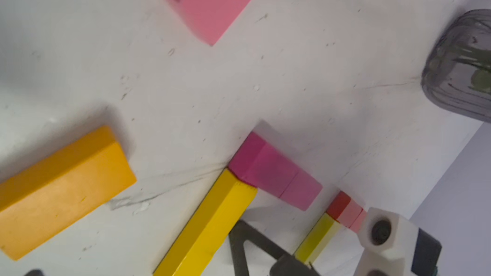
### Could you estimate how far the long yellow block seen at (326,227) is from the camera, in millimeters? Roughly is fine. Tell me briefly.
Depth: 352mm.

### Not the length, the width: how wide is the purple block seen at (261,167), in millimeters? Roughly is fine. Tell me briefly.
29mm, roughly.

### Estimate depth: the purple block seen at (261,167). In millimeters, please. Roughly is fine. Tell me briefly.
That's 212mm.

